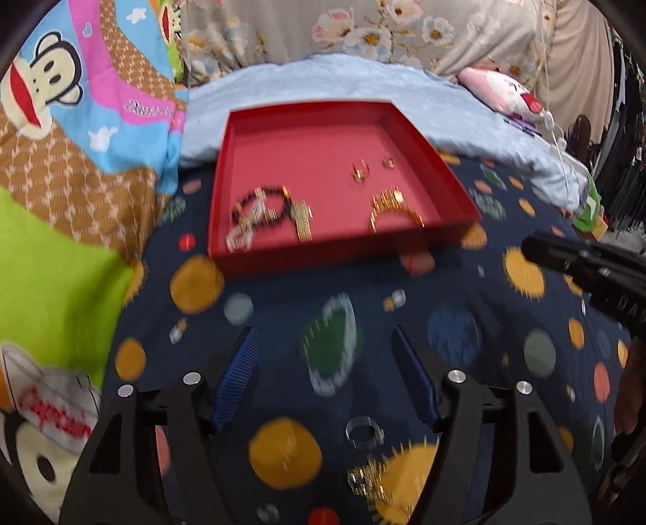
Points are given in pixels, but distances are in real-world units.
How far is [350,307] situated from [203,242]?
6.48 inches

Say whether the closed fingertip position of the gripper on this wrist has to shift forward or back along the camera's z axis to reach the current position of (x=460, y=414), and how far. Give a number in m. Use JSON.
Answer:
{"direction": "back", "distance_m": 0.077}

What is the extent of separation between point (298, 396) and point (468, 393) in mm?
118

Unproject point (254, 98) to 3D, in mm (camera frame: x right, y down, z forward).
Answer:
(-161, -381, 472)

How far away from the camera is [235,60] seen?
0.753 m

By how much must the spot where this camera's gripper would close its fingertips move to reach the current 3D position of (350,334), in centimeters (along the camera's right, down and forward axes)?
(2.0, 1.9, 4.7)

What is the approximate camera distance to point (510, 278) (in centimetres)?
20.8

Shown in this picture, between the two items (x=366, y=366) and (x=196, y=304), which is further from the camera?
(x=196, y=304)

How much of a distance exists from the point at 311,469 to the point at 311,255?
0.515 feet

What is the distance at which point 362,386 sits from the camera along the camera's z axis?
6.01 inches

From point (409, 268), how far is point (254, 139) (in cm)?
27.3

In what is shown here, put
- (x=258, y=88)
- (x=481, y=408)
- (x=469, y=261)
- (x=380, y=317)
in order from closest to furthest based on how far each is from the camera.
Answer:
1. (x=481, y=408)
2. (x=380, y=317)
3. (x=469, y=261)
4. (x=258, y=88)

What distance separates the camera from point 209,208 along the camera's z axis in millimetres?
278

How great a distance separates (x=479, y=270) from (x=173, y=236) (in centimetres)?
33.4

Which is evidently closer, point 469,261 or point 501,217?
point 469,261

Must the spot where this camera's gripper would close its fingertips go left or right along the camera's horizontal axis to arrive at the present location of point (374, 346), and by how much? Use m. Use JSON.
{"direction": "right", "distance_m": 0.038}

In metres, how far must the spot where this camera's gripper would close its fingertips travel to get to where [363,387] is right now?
0.062

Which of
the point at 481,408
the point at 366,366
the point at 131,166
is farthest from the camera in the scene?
the point at 131,166

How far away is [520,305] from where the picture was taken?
0.615 ft

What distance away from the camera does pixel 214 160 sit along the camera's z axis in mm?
331

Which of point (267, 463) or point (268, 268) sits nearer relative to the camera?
point (267, 463)

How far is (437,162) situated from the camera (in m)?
0.246

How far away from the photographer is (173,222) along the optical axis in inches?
10.47

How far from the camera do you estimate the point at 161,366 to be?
0.153 metres

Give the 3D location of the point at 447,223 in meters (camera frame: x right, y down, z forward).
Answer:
(0.108, -0.033, 0.195)

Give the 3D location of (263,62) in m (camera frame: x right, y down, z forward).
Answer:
(-0.256, -0.861, 0.794)

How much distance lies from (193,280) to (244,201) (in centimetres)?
9.8
